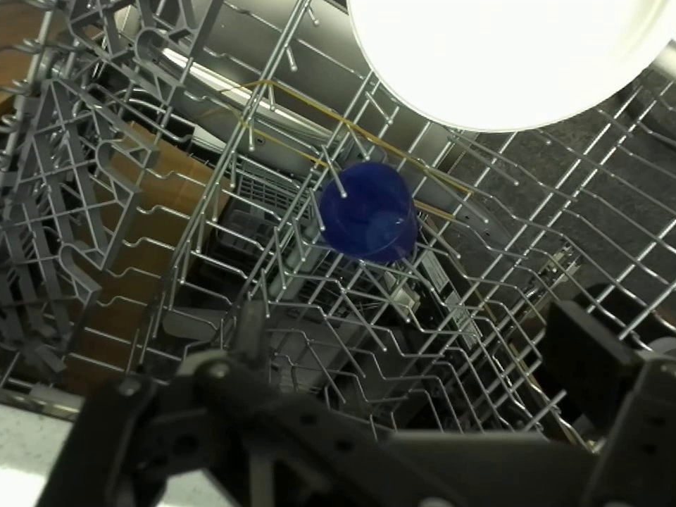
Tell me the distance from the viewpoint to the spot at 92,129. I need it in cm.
Maybe 30.4 centimeters.
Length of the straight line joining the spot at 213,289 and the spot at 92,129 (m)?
They're about 0.240 meters apart.
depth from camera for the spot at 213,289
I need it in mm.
516 millimeters or so.
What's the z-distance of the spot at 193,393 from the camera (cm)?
Close to 11.0 centimeters.
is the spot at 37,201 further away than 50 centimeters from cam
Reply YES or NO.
NO
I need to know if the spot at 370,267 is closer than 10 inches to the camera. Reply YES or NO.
NO
